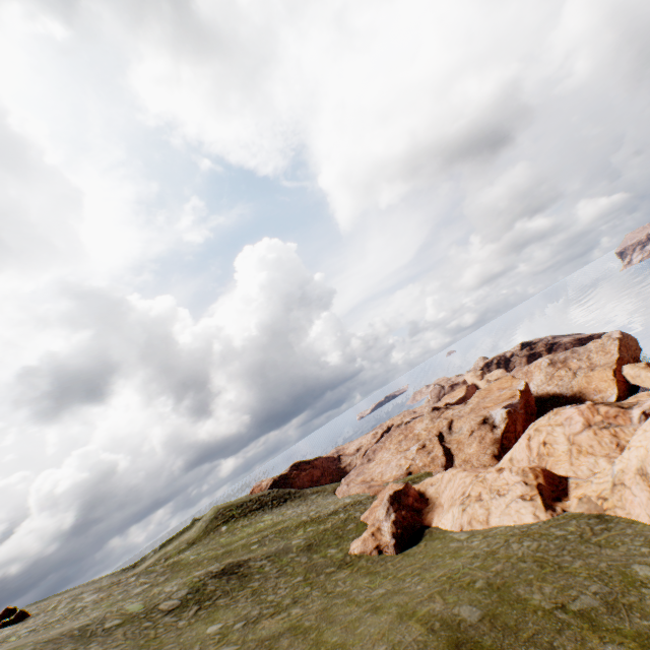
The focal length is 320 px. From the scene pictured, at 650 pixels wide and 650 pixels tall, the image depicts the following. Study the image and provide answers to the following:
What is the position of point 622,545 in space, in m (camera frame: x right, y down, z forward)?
(13.70, 10.18, 14.98)

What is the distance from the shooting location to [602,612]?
11.3 m

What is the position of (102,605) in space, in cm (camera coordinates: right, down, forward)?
(-1948, 2454, 2841)

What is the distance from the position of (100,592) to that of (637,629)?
42.5 metres

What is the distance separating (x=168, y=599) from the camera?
22.9 metres

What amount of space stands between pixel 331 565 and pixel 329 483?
47626 millimetres

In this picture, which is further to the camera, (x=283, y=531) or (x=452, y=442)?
(x=452, y=442)

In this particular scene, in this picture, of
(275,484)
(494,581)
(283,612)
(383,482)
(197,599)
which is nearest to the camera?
(494,581)

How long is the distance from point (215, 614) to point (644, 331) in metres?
104

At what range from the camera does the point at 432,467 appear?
150ft

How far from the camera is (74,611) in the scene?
28.4 metres

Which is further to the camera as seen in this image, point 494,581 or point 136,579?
point 136,579

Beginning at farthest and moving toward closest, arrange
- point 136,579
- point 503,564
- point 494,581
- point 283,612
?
1. point 136,579
2. point 283,612
3. point 503,564
4. point 494,581

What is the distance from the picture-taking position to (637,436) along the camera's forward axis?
19.4m

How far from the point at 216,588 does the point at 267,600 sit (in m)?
5.35

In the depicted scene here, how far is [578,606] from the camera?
1180 centimetres

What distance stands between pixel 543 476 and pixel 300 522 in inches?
1125

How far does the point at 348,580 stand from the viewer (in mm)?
21672

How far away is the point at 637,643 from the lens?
9.77m

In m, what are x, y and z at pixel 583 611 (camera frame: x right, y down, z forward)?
(9.16, 10.17, 11.52)

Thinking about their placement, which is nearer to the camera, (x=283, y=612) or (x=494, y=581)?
(x=494, y=581)

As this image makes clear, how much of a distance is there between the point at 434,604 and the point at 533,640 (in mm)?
4010

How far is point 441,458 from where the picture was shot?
46344 millimetres
